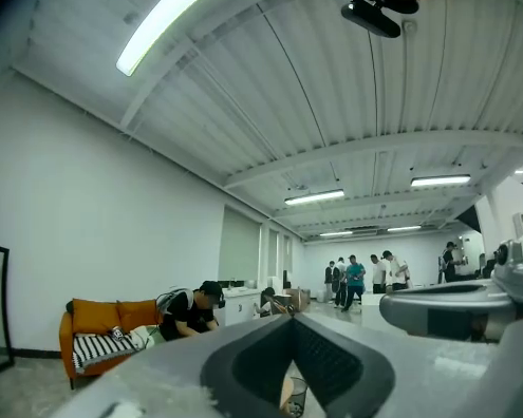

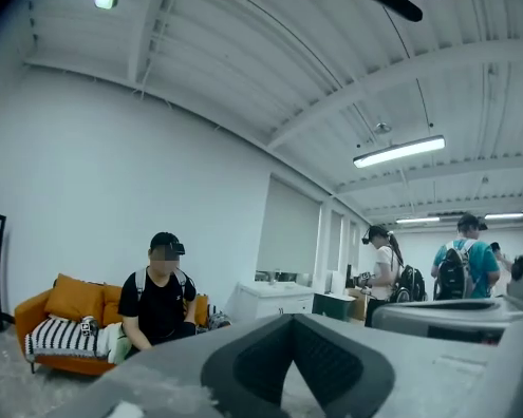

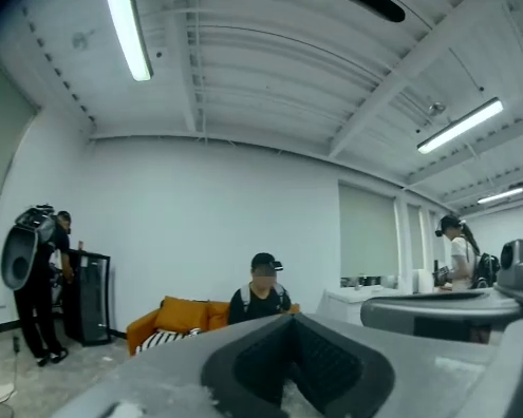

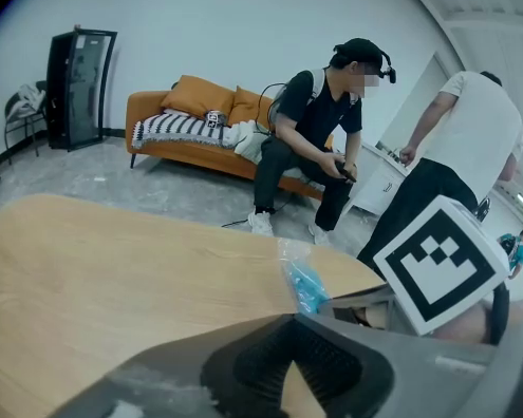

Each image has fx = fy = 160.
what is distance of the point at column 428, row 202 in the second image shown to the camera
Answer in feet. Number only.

7.9

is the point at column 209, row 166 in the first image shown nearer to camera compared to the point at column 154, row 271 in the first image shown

no

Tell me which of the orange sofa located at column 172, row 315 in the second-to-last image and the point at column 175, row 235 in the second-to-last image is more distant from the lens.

point at column 175, row 235 in the second-to-last image

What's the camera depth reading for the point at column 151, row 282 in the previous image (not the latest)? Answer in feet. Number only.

5.0

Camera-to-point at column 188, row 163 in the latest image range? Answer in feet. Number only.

4.4

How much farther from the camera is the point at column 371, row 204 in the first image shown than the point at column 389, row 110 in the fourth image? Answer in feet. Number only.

5.3

